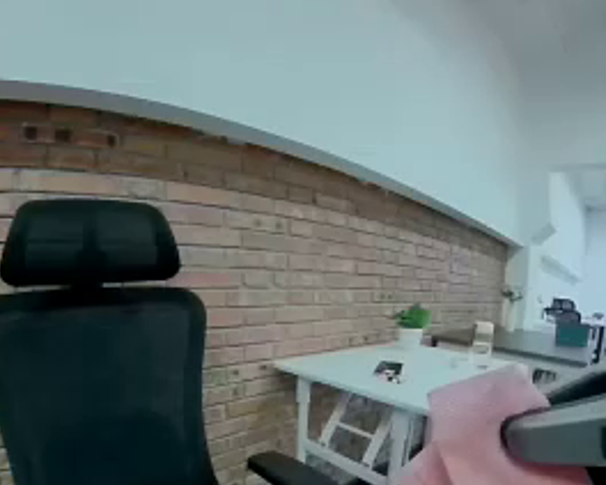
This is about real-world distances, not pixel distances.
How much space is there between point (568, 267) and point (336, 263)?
452.3 cm

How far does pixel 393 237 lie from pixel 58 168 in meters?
1.396

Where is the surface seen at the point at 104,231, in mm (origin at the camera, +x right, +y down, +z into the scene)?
(-408, -43, 677)

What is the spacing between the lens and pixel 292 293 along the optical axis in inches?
48.61

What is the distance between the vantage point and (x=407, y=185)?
1.541m

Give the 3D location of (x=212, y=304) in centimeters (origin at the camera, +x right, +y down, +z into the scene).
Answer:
(-27.1, 17.8, 101.1)

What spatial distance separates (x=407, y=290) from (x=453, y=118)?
3.257 ft

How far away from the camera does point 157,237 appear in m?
0.732

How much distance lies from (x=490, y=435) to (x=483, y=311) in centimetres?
280.0

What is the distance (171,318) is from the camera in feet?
2.604

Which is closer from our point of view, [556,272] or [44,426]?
[44,426]

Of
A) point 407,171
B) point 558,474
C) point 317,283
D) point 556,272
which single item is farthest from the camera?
point 556,272

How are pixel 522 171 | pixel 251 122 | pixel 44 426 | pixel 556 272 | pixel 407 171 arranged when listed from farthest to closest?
pixel 556 272 > pixel 522 171 > pixel 407 171 > pixel 251 122 > pixel 44 426

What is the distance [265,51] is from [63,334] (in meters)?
0.950

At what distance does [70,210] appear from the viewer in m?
0.653

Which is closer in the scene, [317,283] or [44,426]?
[44,426]

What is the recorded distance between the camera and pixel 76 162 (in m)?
0.795

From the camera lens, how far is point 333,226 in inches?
55.52

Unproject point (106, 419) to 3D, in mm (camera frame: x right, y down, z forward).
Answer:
(-428, 360, 608)

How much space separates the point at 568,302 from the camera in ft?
13.655

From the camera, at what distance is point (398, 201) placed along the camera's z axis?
69.07 inches

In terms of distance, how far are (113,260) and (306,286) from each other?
29.14 inches

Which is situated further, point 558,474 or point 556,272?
point 556,272
